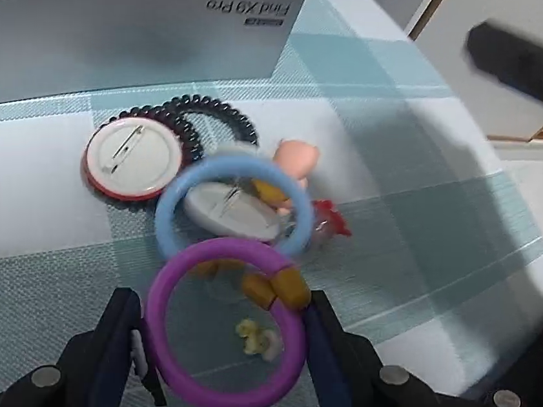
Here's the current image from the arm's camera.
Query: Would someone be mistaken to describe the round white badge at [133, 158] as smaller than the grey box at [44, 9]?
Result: no
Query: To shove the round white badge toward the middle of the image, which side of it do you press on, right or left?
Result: left
